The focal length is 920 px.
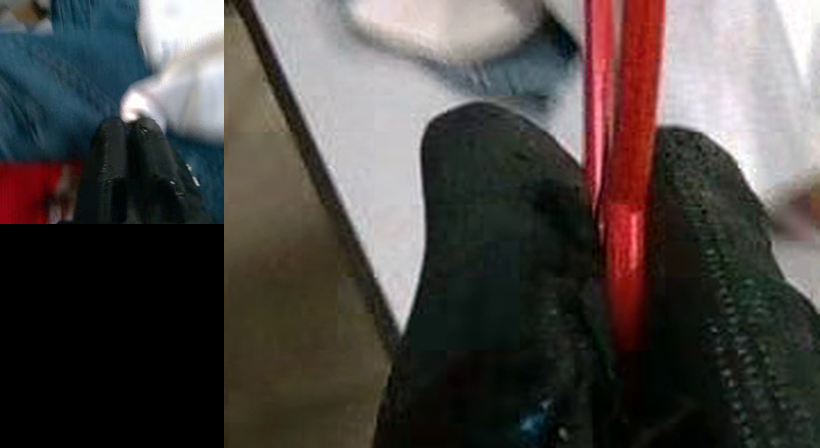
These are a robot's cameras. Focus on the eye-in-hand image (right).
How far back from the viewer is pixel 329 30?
0.294m

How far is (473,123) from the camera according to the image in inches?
3.23

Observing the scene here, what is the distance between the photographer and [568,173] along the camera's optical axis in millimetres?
78

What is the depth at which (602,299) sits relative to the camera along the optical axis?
69mm

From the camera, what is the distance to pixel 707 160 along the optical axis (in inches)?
3.12

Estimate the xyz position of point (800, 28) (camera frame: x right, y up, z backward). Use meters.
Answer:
(0.072, 0.050, -0.232)

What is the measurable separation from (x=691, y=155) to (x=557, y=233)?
17 millimetres

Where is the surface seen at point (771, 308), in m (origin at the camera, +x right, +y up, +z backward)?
(0.017, -0.006, -0.065)

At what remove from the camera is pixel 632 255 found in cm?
7.3

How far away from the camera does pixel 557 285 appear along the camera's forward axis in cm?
6.4

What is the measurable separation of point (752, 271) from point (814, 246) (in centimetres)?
19.8

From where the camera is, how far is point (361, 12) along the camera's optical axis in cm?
29.0

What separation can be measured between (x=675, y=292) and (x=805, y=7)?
18.6cm

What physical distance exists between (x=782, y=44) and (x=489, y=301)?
19.1 centimetres

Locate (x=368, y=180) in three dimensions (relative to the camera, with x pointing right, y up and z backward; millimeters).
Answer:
(-42, 12, -254)

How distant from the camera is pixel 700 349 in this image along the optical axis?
0.063m
